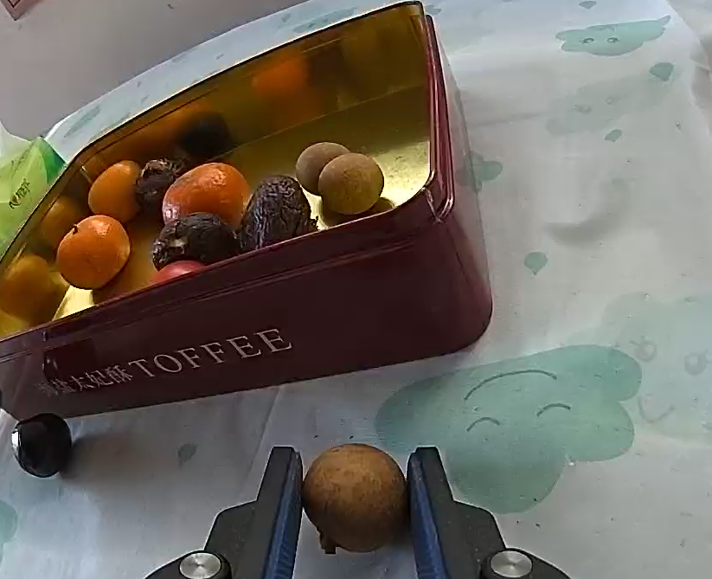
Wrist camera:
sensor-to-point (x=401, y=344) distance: 0.148 meters
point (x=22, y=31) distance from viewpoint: 0.788 meters
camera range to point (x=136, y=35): 0.756 meters
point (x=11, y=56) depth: 0.842 meters
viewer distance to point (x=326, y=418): 0.152 meters
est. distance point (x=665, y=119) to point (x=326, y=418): 0.167 meters
